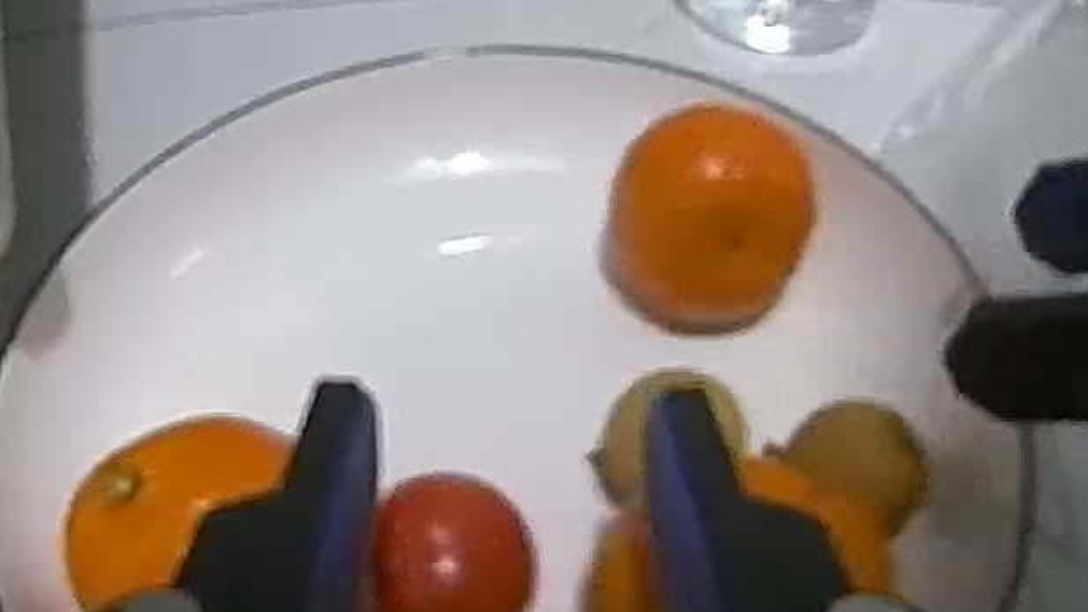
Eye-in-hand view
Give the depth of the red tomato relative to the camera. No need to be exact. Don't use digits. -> one hundred forty-six millimetres
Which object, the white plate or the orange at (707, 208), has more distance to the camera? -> the white plate
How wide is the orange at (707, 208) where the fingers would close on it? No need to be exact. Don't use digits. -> thirty-eight millimetres
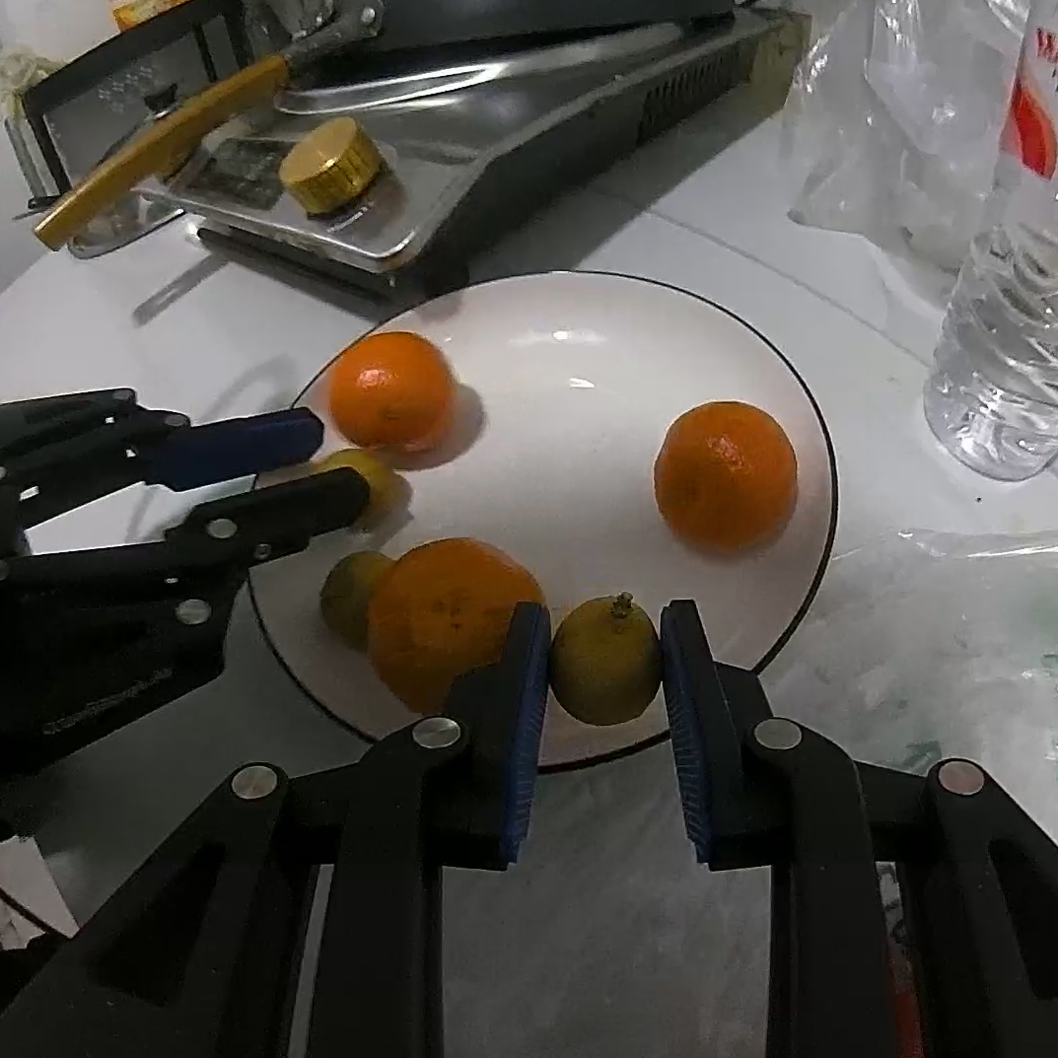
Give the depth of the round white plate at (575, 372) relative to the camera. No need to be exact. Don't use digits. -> two hundred twenty-three millimetres
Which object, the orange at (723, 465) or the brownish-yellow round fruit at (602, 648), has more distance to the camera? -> the orange
